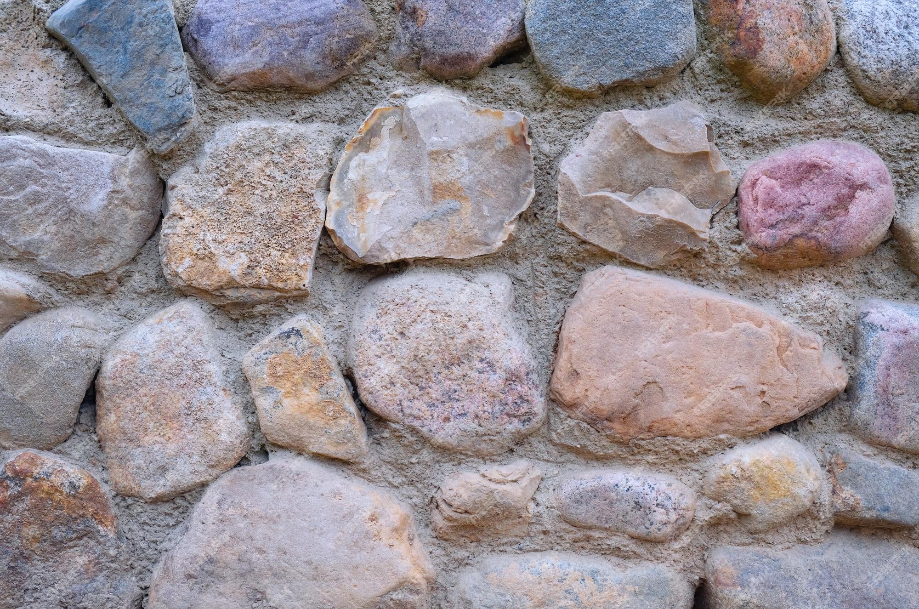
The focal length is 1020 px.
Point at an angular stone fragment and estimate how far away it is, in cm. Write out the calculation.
Location: (683, 361)
Edge pixels: (559, 344), (843, 383)
Size in the image = sqrt((843 - 559)^2 + (383 - 344)^2) = 287 px
Real size ≈ 24.5 cm
Depth = focal length * real size / size in the image = 1020 * 24.5 / 287 = 87.1 cm
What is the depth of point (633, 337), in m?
0.867
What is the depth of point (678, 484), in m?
0.878
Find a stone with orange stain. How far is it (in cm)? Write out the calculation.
Location: (430, 181)
Edge pixels: (325, 220), (529, 146)
Size in the image = sqrt((529 - 325)^2 + (220 - 146)^2) = 217 px
Real size ≈ 18.5 cm
Depth = focal length * real size / size in the image = 1020 * 18.5 / 217 = 87.0 cm
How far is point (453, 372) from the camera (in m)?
0.867
